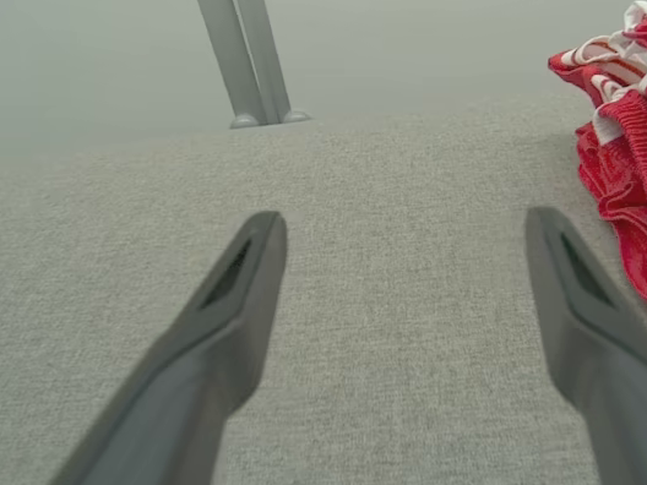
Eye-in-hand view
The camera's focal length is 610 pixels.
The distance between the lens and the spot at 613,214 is 27.1 cm.
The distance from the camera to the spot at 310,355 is 25.9 cm.
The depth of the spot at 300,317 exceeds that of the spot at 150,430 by 20.4 cm.
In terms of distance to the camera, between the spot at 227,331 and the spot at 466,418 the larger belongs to the spot at 466,418.
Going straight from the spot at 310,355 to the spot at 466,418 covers 7.0 cm.
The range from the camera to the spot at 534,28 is 65.4 cm.
